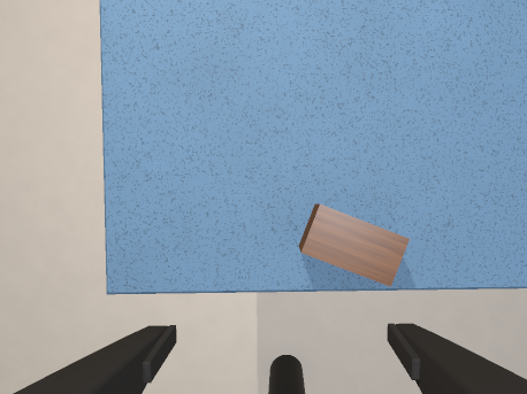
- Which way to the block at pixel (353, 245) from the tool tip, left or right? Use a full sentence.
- The side of the gripper that the block at pixel (353, 245) is on is the right.
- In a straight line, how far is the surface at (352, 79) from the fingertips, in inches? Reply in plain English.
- Straight-line range from the fingertips to the surface at (352, 79): 8.1 in.
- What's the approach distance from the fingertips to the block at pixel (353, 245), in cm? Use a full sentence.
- The forward offset of the block at pixel (353, 245) from the gripper's fingertips along the approach axis is 11.6 cm.
